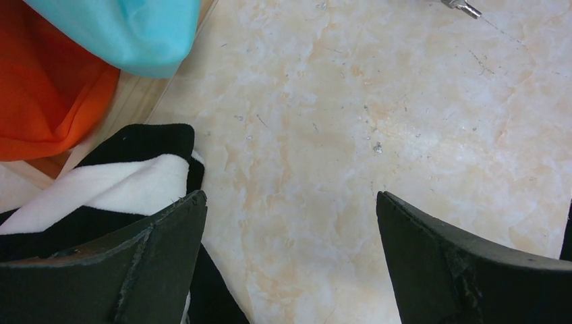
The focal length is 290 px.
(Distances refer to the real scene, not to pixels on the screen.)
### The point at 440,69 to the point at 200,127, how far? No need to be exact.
10 inches.

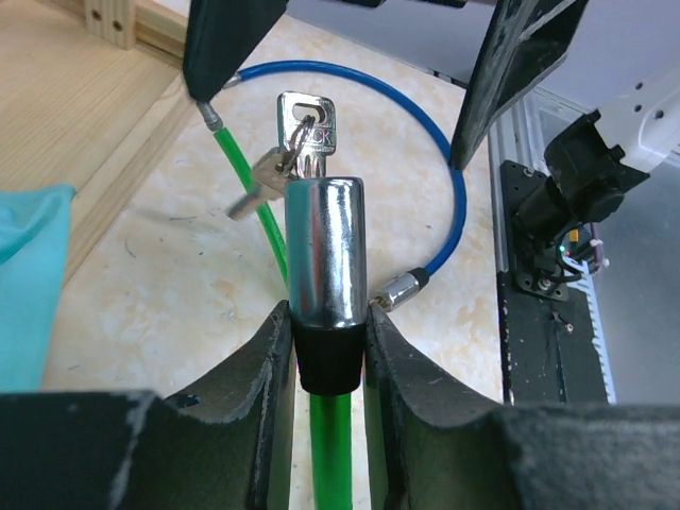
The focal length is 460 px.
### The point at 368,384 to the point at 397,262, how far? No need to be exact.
14 inches.

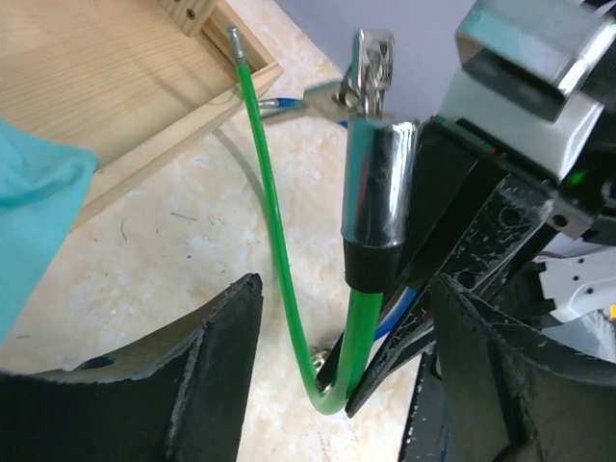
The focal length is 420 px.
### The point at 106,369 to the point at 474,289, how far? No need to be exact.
6 inches.

